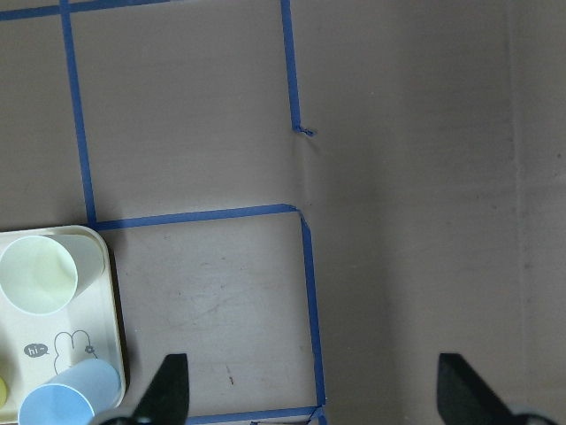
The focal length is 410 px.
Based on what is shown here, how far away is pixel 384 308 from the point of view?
47.0 centimetres

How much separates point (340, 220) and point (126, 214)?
0.798 feet

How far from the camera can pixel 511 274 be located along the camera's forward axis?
46.5cm

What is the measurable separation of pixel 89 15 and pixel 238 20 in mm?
163

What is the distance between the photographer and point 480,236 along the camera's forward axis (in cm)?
46.2

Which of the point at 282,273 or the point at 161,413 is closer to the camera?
the point at 161,413

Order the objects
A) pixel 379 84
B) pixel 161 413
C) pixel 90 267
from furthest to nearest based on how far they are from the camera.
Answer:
pixel 379 84 → pixel 90 267 → pixel 161 413

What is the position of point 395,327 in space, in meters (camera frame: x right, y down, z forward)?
(0.127, 0.130, 0.471)

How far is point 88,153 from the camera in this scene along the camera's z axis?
1.508 feet

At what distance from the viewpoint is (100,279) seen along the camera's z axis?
1.544ft

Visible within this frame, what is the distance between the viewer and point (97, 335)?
47.7cm

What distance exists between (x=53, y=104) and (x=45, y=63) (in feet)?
0.147

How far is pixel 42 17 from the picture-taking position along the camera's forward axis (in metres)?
0.447

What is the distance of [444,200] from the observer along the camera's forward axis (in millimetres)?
459

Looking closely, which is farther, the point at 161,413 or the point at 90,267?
the point at 90,267

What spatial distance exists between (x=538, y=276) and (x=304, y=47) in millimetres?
367

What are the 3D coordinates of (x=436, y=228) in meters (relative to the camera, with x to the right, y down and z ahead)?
(0.170, 0.016, 0.461)

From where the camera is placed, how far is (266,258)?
18.37 inches

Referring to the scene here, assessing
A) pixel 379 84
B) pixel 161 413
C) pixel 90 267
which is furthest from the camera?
pixel 379 84

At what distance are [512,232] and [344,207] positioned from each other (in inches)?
7.52

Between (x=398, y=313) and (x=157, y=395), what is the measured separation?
396mm

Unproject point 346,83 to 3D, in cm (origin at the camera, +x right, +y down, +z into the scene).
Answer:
(6.7, -14.3, 44.9)
